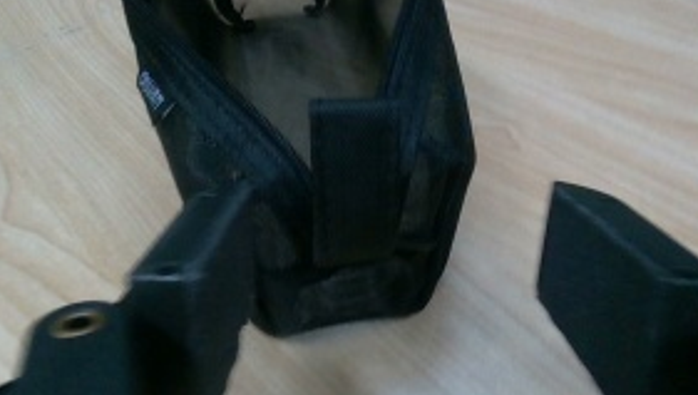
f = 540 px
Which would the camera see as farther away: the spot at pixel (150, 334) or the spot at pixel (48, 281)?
spot at pixel (48, 281)
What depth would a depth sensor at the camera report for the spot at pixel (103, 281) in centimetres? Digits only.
18.3
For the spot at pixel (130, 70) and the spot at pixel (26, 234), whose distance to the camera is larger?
spot at pixel (130, 70)
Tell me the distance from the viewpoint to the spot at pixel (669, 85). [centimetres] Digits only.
24.5
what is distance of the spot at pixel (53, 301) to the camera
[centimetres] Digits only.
17.8
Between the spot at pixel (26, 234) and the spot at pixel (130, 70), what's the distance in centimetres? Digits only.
10.6
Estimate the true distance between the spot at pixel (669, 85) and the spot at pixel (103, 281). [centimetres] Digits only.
25.1
